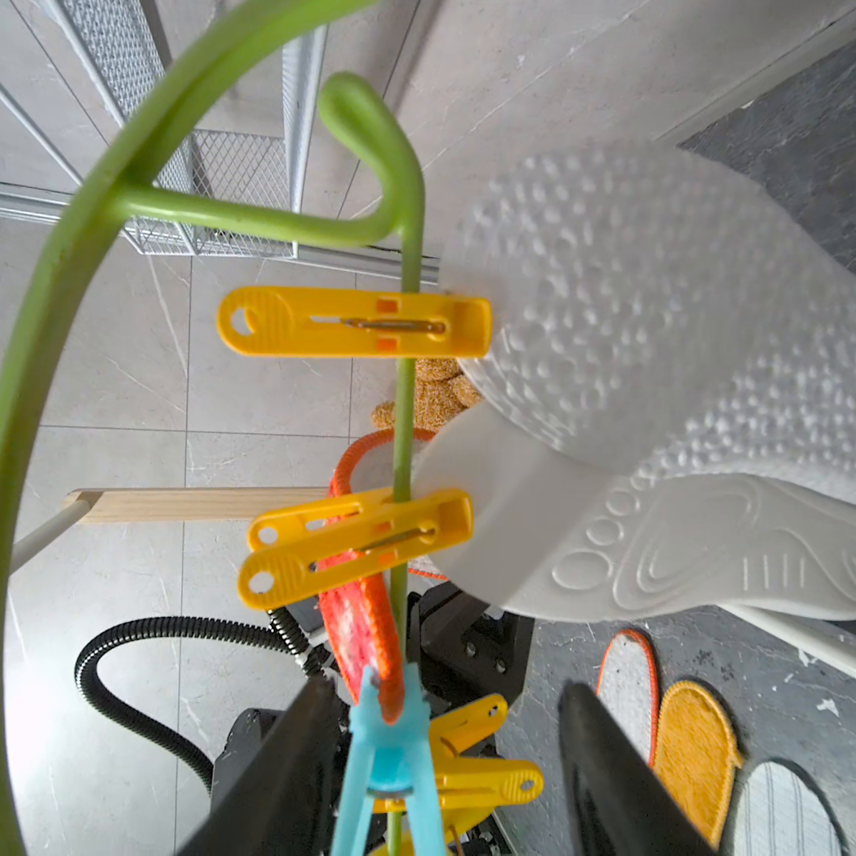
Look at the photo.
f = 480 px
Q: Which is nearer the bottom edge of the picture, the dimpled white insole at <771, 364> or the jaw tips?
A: the jaw tips
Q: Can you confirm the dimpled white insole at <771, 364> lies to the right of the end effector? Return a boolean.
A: true
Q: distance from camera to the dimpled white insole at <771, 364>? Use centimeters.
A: 11.6
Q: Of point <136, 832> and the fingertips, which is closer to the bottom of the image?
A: point <136, 832>
